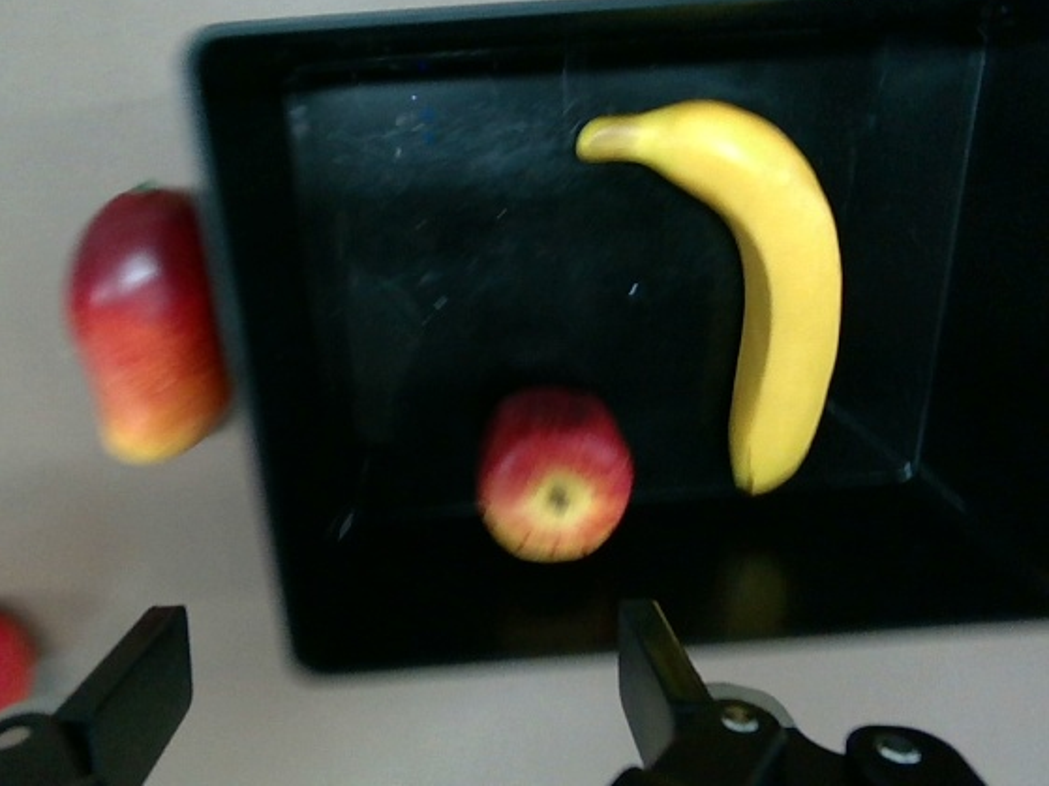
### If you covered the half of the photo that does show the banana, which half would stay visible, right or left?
Left

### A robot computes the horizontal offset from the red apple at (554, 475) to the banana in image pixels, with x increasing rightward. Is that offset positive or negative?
Positive

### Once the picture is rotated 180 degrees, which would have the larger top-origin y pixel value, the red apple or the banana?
The banana

